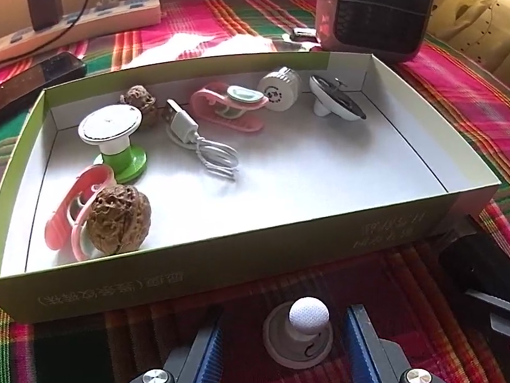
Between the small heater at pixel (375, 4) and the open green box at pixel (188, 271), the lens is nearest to the open green box.
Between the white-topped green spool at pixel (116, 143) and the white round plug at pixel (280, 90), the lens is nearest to the white-topped green spool.
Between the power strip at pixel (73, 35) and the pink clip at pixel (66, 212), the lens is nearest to the pink clip.
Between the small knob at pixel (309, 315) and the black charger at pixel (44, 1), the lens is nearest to the small knob.
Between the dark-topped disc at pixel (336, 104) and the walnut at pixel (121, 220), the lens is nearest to the walnut.
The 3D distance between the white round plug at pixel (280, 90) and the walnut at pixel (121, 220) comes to 5.3 in.
